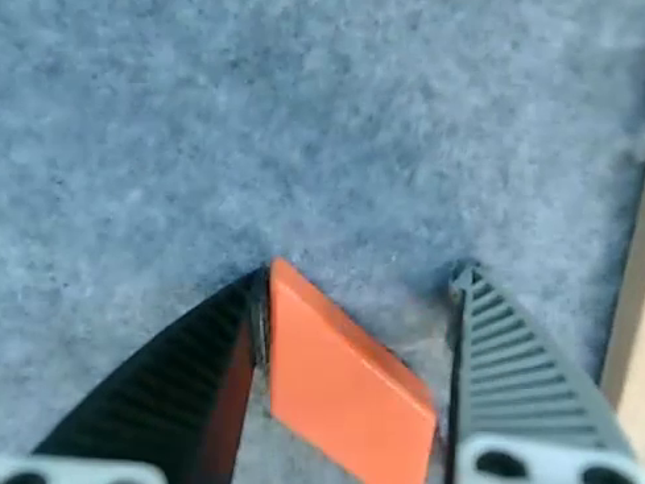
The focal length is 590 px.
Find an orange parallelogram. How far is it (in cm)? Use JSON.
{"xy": [344, 393], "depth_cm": 12.1}
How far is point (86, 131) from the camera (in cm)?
10.5
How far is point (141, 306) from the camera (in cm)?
12.2
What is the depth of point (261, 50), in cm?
9.8
